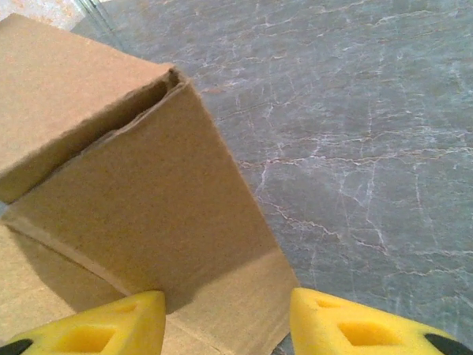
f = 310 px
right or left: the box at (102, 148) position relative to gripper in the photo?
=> Left
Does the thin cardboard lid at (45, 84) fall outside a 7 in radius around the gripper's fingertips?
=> Nope
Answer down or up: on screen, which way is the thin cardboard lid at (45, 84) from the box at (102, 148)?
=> Up
